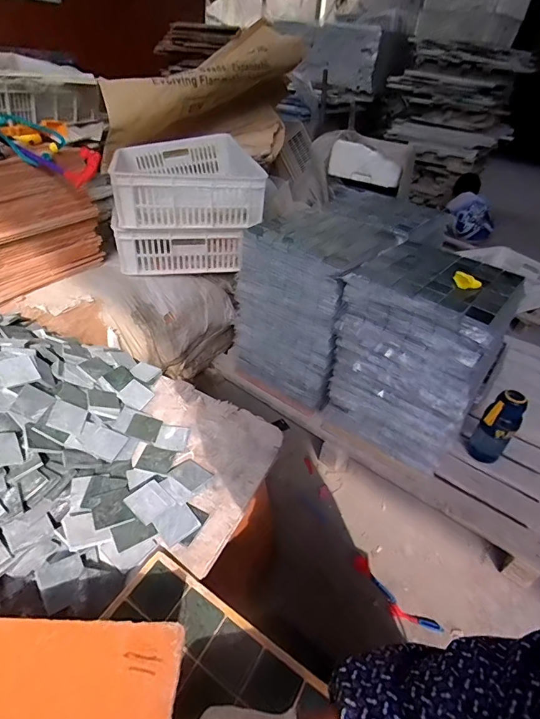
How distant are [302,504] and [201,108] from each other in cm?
158.5

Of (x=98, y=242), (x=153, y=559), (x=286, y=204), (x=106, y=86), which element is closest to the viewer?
(x=153, y=559)

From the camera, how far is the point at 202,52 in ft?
6.417

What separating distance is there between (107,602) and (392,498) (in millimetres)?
857

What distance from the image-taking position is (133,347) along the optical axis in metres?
1.122

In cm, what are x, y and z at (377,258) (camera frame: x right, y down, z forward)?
(27.9, -26.3, 102.1)

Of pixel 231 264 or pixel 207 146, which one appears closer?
pixel 231 264

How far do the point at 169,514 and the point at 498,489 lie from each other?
0.973 m

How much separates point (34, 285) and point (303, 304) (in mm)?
748

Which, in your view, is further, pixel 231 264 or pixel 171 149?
pixel 171 149

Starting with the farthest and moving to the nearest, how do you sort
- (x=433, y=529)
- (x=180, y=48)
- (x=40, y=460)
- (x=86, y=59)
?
(x=86, y=59) → (x=180, y=48) → (x=433, y=529) → (x=40, y=460)

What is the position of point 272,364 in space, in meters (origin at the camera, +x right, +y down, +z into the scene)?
(0.009, 0.017, 1.236)

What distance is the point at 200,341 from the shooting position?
1324mm

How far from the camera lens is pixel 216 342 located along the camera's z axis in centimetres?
143.9

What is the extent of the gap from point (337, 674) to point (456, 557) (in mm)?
828

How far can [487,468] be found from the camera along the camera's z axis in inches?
44.95

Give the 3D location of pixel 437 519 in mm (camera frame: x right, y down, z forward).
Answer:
(460, 441, 1079)

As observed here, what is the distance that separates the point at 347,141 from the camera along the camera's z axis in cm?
186.5

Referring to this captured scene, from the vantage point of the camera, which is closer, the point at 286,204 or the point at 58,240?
the point at 58,240

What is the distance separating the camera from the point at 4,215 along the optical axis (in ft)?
3.105

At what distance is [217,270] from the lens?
1271 mm

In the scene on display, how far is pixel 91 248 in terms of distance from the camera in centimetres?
118.6

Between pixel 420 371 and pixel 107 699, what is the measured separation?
0.812 m
